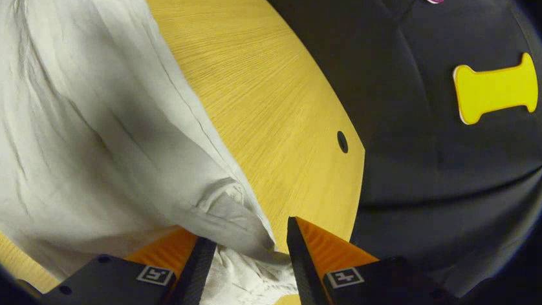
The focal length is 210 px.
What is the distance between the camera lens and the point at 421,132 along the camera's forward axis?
56.4 cm

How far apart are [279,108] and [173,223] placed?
0.754ft

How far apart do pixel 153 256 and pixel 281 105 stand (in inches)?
10.75

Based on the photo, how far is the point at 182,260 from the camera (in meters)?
0.083

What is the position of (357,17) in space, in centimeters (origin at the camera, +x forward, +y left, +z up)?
(37.9, -23.1, 37.0)

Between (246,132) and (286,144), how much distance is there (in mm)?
74

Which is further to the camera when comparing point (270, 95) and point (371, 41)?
point (371, 41)

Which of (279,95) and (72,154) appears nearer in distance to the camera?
(72,154)

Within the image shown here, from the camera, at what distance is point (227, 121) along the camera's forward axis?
21.3cm

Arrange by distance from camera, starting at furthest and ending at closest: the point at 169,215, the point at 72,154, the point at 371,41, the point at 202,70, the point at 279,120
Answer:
the point at 371,41, the point at 279,120, the point at 202,70, the point at 169,215, the point at 72,154

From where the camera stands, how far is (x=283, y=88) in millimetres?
325

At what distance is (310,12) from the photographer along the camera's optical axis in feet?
1.357

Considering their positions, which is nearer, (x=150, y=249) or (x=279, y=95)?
(x=150, y=249)

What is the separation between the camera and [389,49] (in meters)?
0.412

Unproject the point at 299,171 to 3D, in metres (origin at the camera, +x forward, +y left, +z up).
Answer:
(0.292, -0.040, -0.031)

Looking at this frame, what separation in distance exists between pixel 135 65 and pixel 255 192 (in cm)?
17.7

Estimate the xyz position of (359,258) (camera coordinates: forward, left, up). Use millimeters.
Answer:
(85, -46, -61)

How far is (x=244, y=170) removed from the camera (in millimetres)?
209

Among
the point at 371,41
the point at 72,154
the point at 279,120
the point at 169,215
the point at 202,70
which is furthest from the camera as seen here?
the point at 371,41

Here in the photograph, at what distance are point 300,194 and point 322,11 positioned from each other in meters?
0.492

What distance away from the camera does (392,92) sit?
0.513 meters

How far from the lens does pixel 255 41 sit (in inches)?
12.02

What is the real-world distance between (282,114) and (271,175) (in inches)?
4.36
